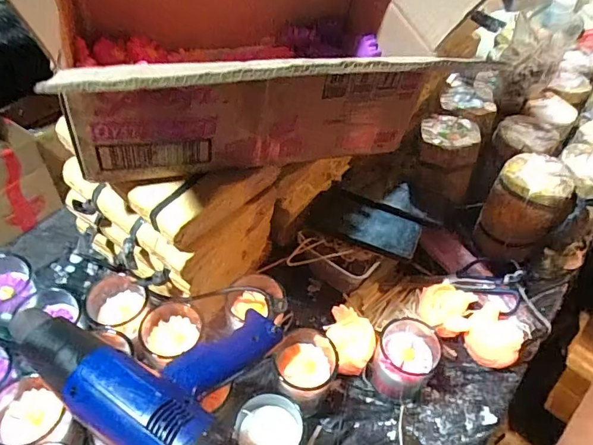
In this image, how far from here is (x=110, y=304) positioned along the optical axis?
560 millimetres

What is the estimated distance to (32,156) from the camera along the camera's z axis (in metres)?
1.42

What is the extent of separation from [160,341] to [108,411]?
0.14 m

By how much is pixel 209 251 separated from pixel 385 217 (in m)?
0.27

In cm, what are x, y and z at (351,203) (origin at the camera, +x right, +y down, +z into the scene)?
(7.9, -2.8, 66.3)

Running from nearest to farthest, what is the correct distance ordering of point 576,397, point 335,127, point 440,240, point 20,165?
point 335,127, point 440,240, point 576,397, point 20,165

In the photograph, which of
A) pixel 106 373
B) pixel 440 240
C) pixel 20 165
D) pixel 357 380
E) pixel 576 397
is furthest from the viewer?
pixel 20 165

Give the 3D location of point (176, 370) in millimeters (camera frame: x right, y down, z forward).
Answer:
(-114, 141, 438)

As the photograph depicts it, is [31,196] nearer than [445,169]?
No

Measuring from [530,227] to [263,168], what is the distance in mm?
405

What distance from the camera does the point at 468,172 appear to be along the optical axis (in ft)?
2.29

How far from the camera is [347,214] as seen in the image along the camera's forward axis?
65.0 centimetres

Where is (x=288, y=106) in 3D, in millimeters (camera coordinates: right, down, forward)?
(-8, -112, 447)

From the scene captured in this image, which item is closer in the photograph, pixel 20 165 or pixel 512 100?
pixel 512 100

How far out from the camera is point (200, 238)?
49.9cm

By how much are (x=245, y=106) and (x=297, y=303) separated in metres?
0.32

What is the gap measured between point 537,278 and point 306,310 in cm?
36.6

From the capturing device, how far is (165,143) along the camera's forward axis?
44.2 centimetres

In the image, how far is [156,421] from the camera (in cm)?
38.8

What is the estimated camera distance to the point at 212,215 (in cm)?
48.7

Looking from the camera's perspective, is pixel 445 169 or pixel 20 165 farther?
pixel 20 165

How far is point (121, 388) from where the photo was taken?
0.40m

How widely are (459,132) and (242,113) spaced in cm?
39.4
